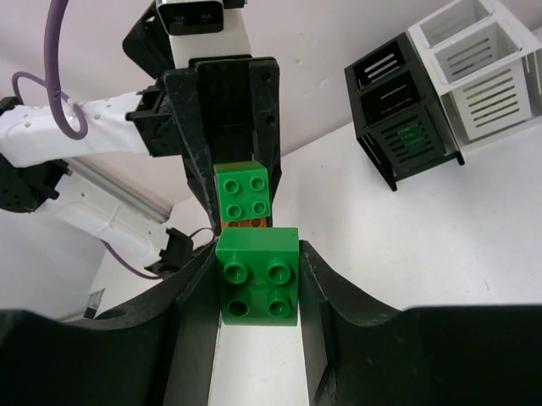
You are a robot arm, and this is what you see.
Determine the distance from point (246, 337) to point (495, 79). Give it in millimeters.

501 millimeters

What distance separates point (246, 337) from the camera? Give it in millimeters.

548 millimeters

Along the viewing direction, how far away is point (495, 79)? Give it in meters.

0.386 meters

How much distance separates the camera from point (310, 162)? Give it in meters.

0.699 meters

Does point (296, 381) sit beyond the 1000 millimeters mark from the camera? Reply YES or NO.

NO

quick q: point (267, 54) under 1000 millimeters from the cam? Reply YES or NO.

YES

